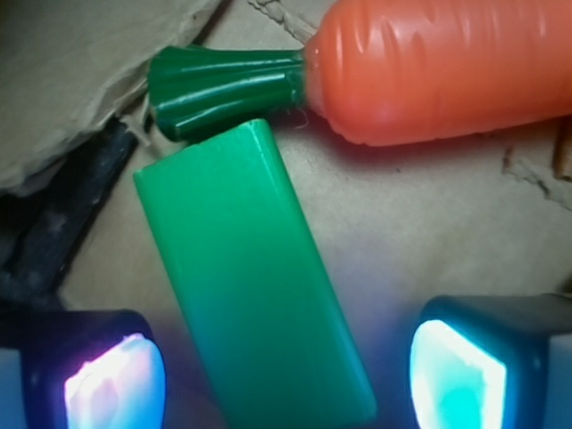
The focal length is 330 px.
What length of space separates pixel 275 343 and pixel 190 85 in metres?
0.054

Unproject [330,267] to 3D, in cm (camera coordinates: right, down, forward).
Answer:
(1.1, 1.3, 8.0)

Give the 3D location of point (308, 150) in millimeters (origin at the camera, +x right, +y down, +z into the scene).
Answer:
(6, -15, 81)

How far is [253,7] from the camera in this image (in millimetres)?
82

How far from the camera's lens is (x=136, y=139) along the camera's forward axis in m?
0.081

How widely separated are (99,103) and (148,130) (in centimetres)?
1.3

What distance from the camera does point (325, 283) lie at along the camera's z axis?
0.065 meters

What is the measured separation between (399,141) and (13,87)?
0.334 feet

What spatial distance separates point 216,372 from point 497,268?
68 millimetres

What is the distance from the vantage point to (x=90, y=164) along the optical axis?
76 mm

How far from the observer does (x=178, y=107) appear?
2.53 inches

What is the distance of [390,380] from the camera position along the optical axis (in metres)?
0.079

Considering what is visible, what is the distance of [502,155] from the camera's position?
0.259 ft

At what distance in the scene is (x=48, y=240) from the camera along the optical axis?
7.6 cm

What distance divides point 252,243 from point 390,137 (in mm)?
33

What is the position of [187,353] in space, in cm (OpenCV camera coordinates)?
(-2.5, 3.5, 8.1)

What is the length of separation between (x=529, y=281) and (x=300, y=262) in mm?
57

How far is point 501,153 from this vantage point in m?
0.079
